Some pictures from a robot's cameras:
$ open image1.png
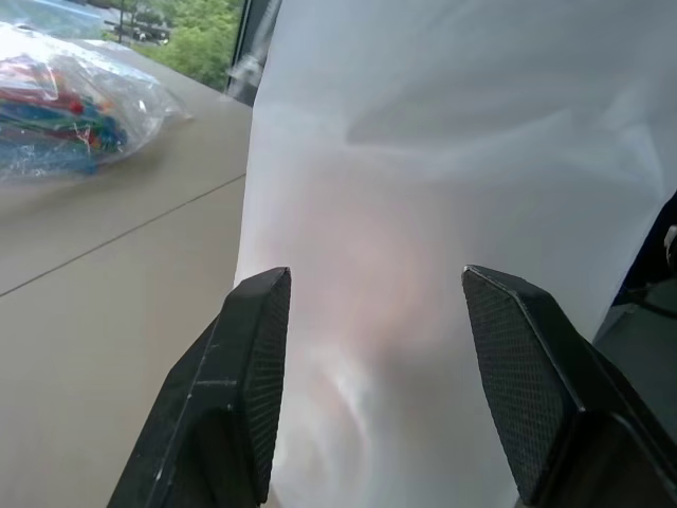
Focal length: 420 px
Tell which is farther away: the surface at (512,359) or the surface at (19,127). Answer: The surface at (19,127)
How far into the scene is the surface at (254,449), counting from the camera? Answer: Approx. 6.3 centimeters
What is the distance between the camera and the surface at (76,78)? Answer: Approx. 35.5 centimeters
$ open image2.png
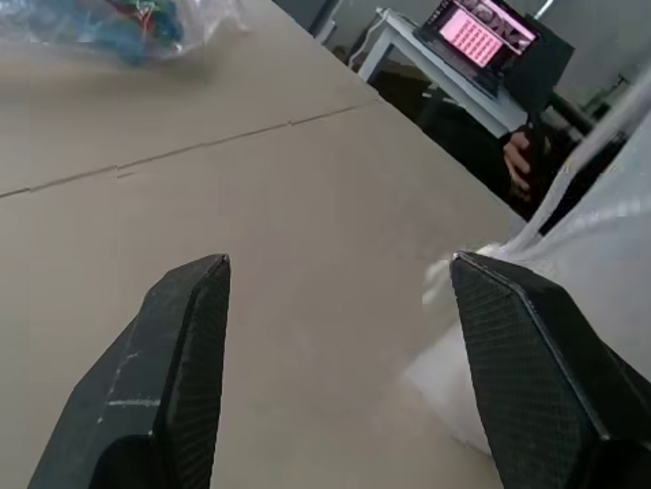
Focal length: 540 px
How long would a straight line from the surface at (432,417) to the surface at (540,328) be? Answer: Approx. 21.6 centimeters
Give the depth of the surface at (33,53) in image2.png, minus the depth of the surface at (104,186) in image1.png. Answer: -10.0 centimeters
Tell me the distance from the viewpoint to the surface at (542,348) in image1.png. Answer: Approx. 6.4 centimeters
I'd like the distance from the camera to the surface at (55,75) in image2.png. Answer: Approx. 26.3 centimeters
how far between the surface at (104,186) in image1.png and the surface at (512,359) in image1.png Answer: Approx. 38.1 centimeters
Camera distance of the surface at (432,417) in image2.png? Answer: Approx. 27.1 centimeters
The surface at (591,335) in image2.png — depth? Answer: Approx. 7.0 centimeters
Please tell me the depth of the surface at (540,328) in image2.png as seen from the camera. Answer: Approx. 7.1 centimeters
